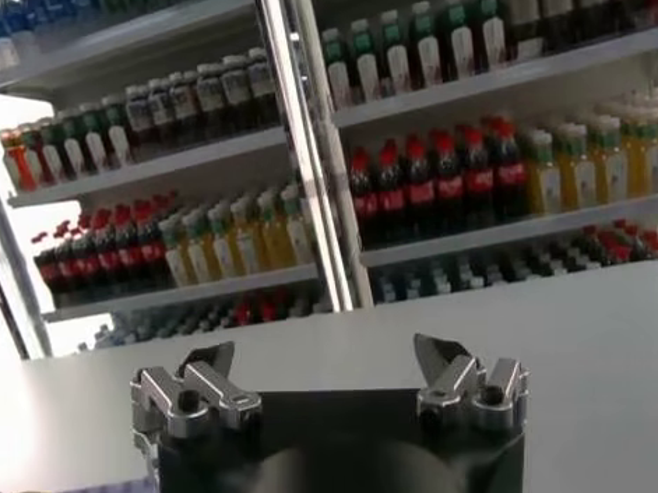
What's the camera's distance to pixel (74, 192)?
Approximately 129.6 centimeters.

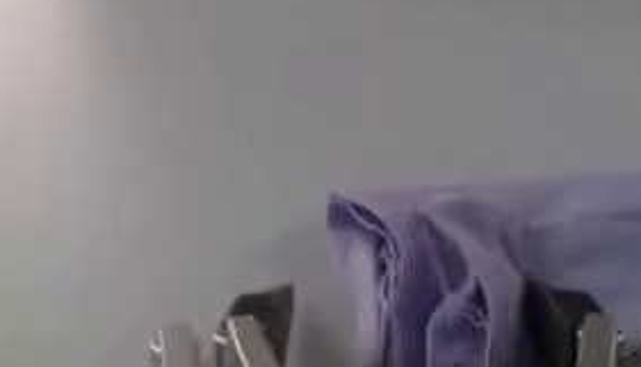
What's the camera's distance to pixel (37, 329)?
Approximately 24.2 centimeters.

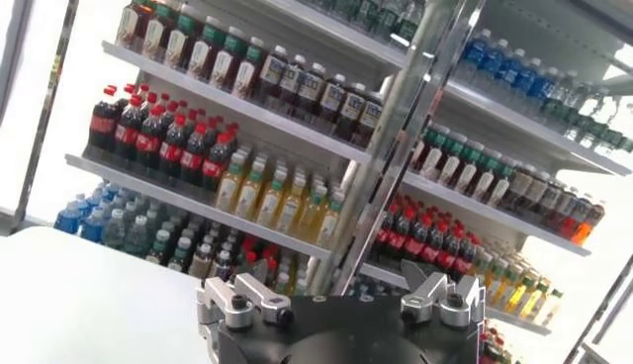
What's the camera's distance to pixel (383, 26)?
Approximately 108.7 centimeters.

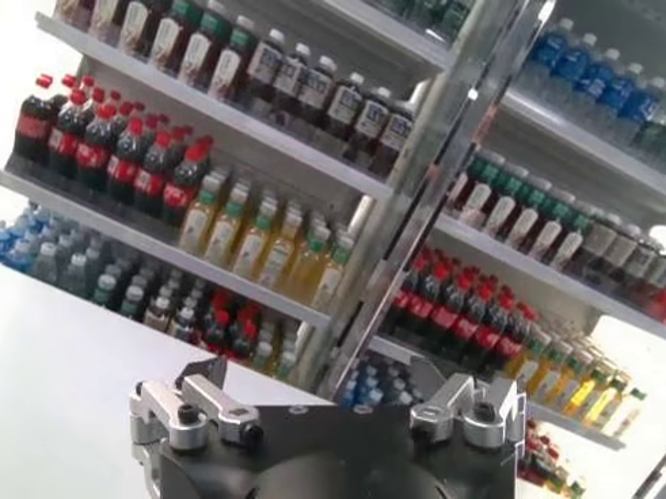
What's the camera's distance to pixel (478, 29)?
Approximately 106.9 centimeters.

